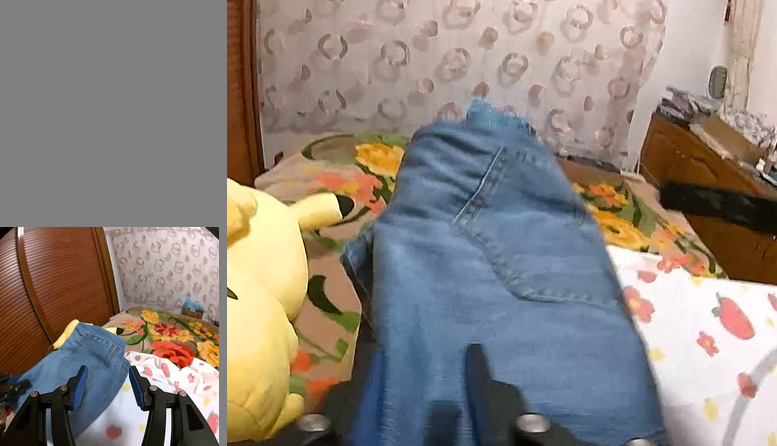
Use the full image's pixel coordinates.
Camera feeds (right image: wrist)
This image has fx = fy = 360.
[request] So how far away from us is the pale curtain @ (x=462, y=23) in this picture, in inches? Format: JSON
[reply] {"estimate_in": 65.6}
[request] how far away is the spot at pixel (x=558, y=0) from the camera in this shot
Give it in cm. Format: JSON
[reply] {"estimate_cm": 168.6}
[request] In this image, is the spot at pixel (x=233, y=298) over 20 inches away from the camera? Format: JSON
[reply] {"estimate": false}
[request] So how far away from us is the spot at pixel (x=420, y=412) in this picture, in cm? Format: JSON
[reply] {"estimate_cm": 11.4}
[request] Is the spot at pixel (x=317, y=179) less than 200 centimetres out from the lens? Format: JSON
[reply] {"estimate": true}
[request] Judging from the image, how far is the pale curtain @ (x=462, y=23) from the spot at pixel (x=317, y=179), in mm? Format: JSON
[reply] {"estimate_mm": 1263}
